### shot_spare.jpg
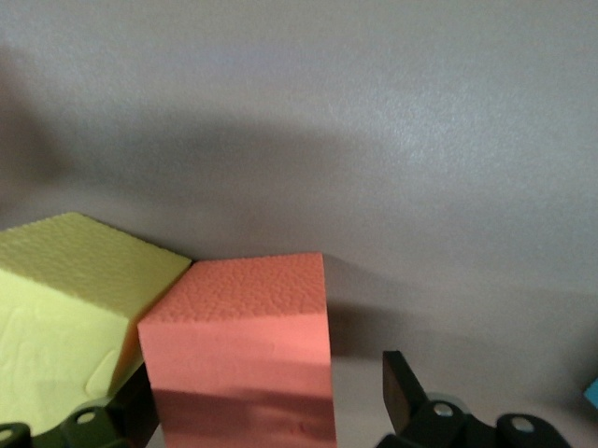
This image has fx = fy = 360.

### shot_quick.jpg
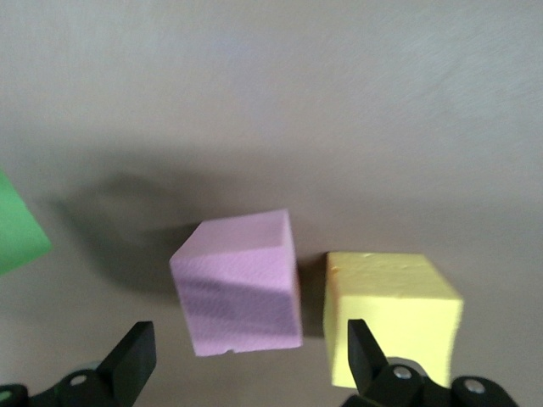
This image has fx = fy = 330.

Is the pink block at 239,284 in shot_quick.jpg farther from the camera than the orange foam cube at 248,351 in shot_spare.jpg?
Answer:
Yes
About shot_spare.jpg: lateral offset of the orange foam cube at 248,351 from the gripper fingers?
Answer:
Left by 0.6 cm
